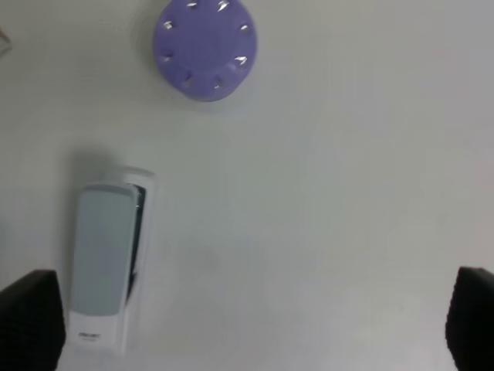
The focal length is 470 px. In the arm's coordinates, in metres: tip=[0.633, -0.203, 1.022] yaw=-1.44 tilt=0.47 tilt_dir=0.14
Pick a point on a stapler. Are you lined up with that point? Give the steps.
Stapler: pixel (104, 266)
Going straight down, the gripper lands at: (241, 244)
Gap right in the picture: about -0.094 m
Gap up in the picture: about -0.011 m
Picture right, in the arm's axes = (cos(yaw), sin(yaw)) = (cos(-1.44), sin(-1.44)) = (0.130, -0.991)
Picture up, in the arm's axes = (-sin(yaw), cos(yaw)) = (0.991, 0.130)
Move = gap right * picture right + gap up * picture up = -0.094 * (0.130, -0.991) + (-0.011) * (0.991, 0.130) = (-0.023, 0.092) m
Target = tip + move = (0.633, -0.203) + (-0.023, 0.092) = (0.610, -0.111) m
Length of the move = sqrt((-0.023)^2 + 0.092^2) = 0.095 m
Lined up (within 0.02 m)? 0.095 >= 0.02, so no
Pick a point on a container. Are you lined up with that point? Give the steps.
Container: pixel (203, 48)
Going straight down, the gripper lands at: (241, 244)
Gap right in the picture: about -0.028 m
Gap up in the picture: about 0.144 m
Picture right, in the arm's axes = (cos(yaw), sin(yaw)) = (cos(-1.44), sin(-1.44)) = (0.130, -0.991)
Picture up, in the arm's axes = (-sin(yaw), cos(yaw)) = (0.991, 0.130)
Move = gap right * picture right + gap up * picture up = -0.028 * (0.130, -0.991) + 0.144 * (0.991, 0.130) = (0.139, 0.046) m
Target = tip + move = (0.633, -0.203) + (0.139, 0.046) = (0.772, -0.157) m
Length of the move = sqrt(0.139^2 + 0.046^2) = 0.146 m
Lined up (within 0.02 m)? 0.146 >= 0.02, so no
